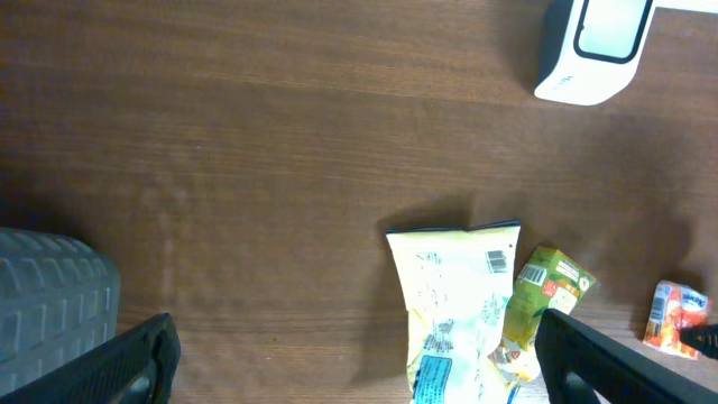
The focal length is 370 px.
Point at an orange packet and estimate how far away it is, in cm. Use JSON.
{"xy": [681, 306], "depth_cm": 40.8}
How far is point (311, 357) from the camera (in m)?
0.385
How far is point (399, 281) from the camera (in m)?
0.380
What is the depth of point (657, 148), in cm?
45.5
